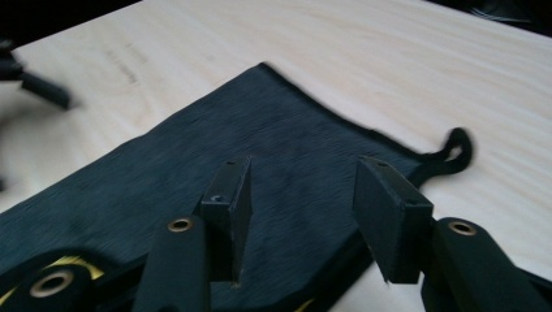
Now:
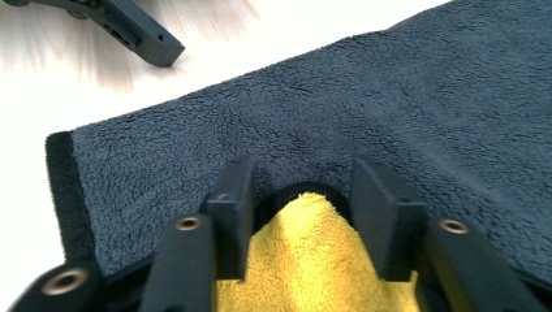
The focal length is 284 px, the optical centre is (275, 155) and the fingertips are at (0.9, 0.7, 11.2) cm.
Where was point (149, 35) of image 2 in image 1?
out of view
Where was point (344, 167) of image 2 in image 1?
[101, 232]
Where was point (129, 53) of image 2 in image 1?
out of view
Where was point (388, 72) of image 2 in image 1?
[147, 161]
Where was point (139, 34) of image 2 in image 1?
out of view
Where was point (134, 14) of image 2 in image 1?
out of view
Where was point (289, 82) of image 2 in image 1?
[77, 185]
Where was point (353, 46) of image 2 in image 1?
[123, 150]
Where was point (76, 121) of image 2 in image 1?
out of view
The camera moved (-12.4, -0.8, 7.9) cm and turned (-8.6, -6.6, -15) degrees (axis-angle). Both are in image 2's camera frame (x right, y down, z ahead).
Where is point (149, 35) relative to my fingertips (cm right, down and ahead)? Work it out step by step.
Same point in image 1: out of view, so can't triangulate
Depth ≈ 13.4 cm
Right of the camera = (x − centre x) × depth / focal length = (149 − 275) × 13.4 / 284 = -5.9 cm
Down from the camera = (y − centre y) × depth / focal length = (35 − 155) × 13.4 / 284 = -5.7 cm
From the fingertips = (right, down, depth) − fingertips = (-5.9, -5.7, 13.4) − (0.9, 0.7, 11.2) = (-6.8, -6.4, 2.2) cm
Between the fingers? no
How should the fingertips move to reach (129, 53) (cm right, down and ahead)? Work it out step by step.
Same point in image 1: out of view, so can't triangulate
Depth ≈ 17.1 cm
Right of the camera = (x − centre x) × depth / focal length = (129 − 275) × 17.1 / 284 = -8.8 cm
Down from the camera = (y − centre y) × depth / focal length = (53 − 155) × 17.1 / 284 = -6.1 cm
From the fingertips = (right, down, depth) − fingertips = (-8.8, -6.1, 17.1) − (0.9, 0.7, 11.2) = (-9.7, -6.8, 5.9) cm
Between the fingers? no
